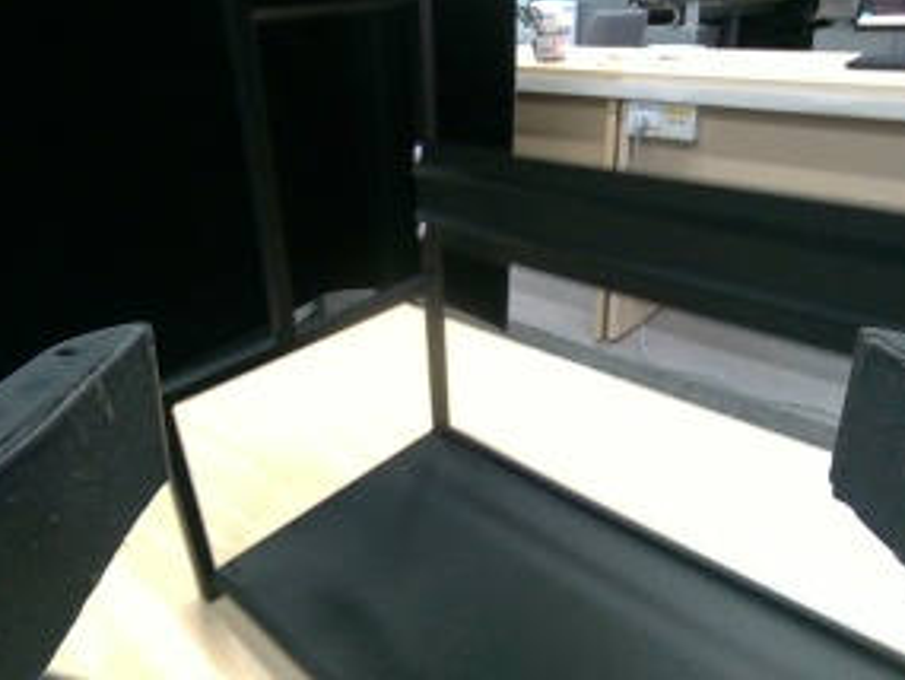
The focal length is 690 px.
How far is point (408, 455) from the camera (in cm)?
49.3
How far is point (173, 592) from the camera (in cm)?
40.6
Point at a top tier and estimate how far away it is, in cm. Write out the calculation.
Position in the image: (779, 252)
Edges: (751, 326), (781, 199)
Size in pixels = sqrt((781 - 751)^2 + (326 - 199)^2) = 130 px
True size: about 5.5 cm
Distance = focal length * true size / size in pixels = 690 * 5.5 / 130 = 29.2 cm
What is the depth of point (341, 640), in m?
0.358
